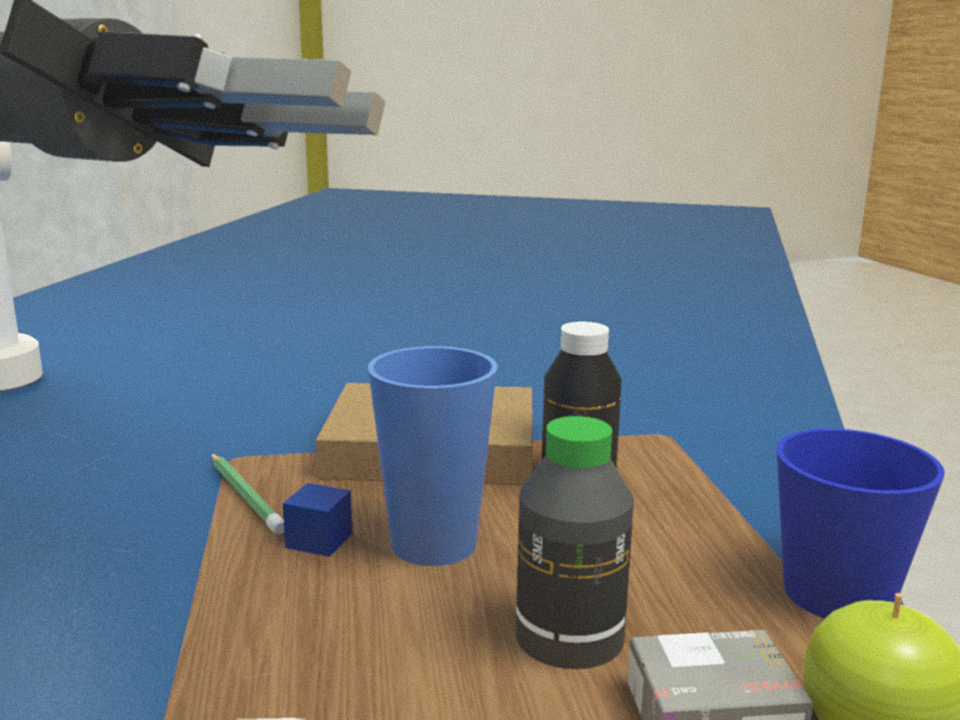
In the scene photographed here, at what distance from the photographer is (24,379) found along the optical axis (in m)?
0.801

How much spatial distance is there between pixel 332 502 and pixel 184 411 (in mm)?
267

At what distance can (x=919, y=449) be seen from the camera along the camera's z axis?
495 mm

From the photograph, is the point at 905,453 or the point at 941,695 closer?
the point at 941,695

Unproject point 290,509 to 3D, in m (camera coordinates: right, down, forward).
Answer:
(-0.109, 0.086, 0.540)

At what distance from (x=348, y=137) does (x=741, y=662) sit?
3.479 metres

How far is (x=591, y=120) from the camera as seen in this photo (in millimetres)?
4028

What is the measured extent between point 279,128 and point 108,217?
2.356 meters

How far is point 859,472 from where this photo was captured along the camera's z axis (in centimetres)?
51.9

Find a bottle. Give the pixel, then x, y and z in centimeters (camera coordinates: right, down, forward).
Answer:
(574, 549), at (4.3, 8.6, 42.4)

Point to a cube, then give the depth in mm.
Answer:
(317,519), 535 mm

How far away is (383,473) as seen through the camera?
20.80 inches

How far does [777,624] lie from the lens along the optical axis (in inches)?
18.93

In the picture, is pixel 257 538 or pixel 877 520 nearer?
pixel 877 520

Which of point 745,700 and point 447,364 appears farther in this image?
point 447,364

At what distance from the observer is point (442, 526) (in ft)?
1.712

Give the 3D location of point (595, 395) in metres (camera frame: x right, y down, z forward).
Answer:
(0.072, 0.022, 0.589)

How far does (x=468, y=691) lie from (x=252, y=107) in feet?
0.900

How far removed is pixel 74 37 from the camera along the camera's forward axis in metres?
0.385
